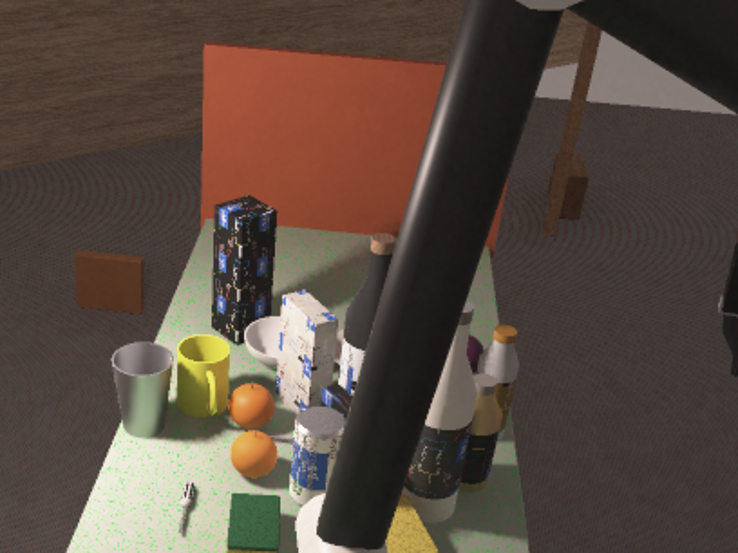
### Checking: how far is the can at column 313, row 452 from pixel column 433, row 535?
19 cm

### i need the depth for pixel column 433, row 535
125 cm

### how far is the cup at column 143, row 391 from the sponge at column 254, row 528 in real life
25 cm

### Give me the depth of pixel column 543, row 483.
283 cm

### Distance of the sponge at column 254, row 528 from the lens?
118 cm

### How far off is the cup at column 143, row 391 from whoever took this picture?
131 cm

